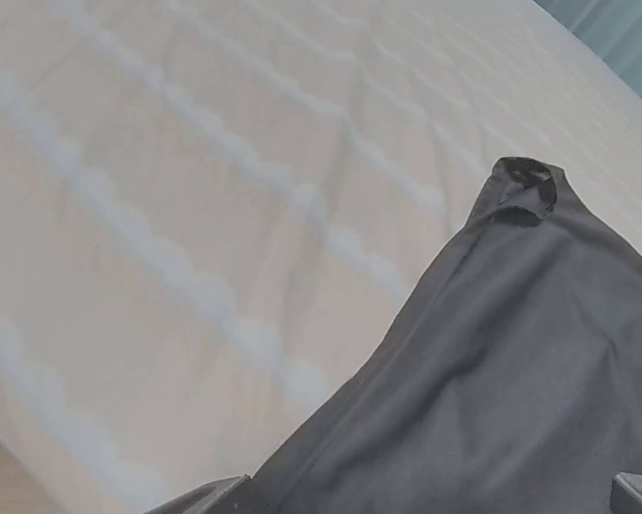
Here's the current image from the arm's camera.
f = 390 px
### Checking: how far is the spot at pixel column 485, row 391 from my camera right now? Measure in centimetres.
17.7

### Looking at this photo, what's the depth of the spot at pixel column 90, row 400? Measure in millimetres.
141

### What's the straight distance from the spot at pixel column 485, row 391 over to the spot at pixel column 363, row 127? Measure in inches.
7.7

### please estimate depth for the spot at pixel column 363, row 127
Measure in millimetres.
274

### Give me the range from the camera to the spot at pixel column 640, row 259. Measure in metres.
0.302

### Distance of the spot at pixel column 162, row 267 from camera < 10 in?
Yes

